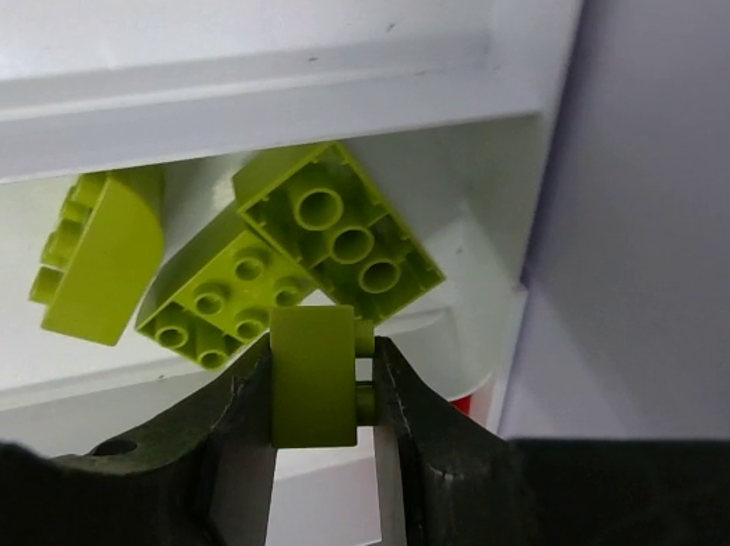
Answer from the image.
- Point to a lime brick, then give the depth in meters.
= 312,363, 0.128 meters
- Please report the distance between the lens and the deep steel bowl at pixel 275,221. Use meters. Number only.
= Deep steel bowl not visible.
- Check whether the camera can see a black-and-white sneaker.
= No.
